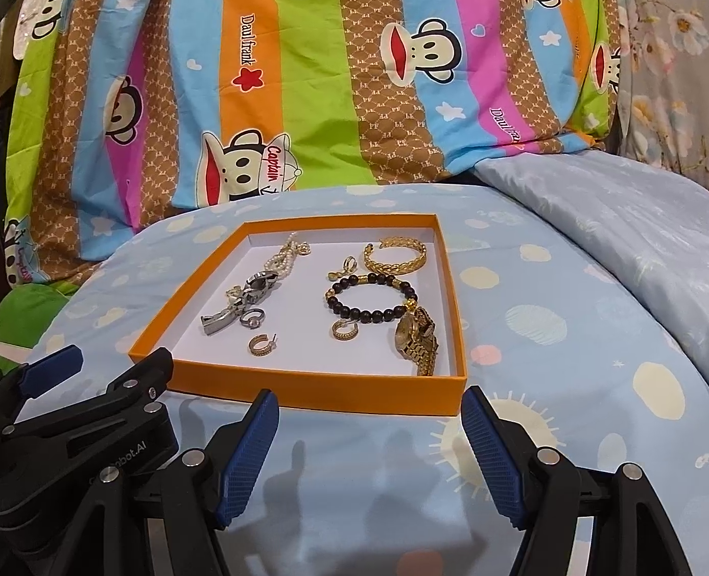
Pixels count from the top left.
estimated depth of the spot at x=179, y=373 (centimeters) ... 16.4
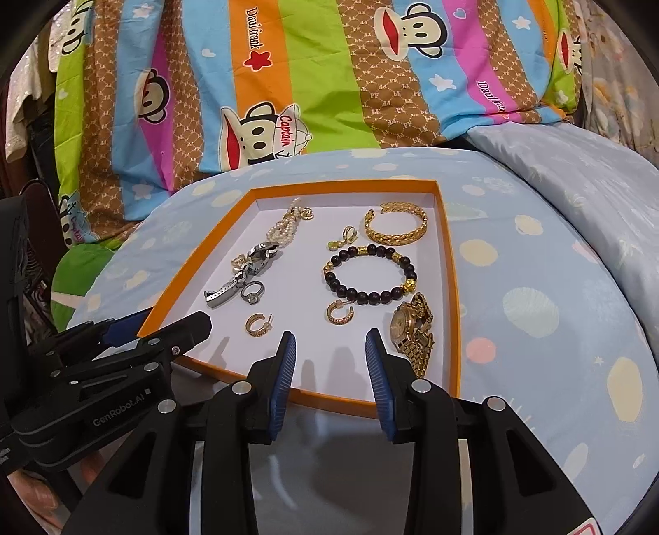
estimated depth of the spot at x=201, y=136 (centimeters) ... 50.6
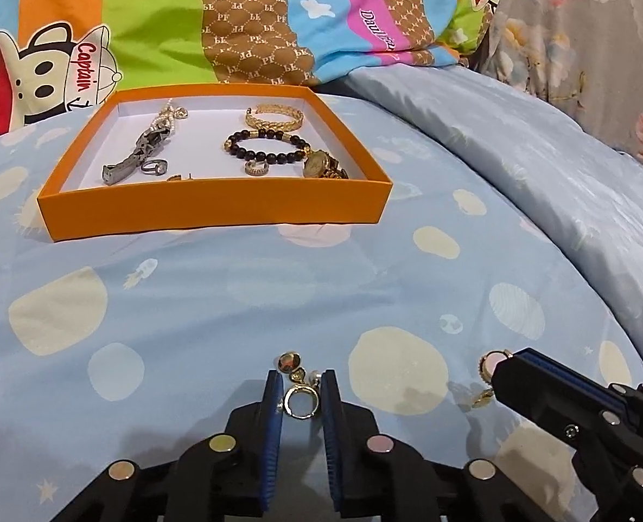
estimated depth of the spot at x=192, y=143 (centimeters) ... 25.1
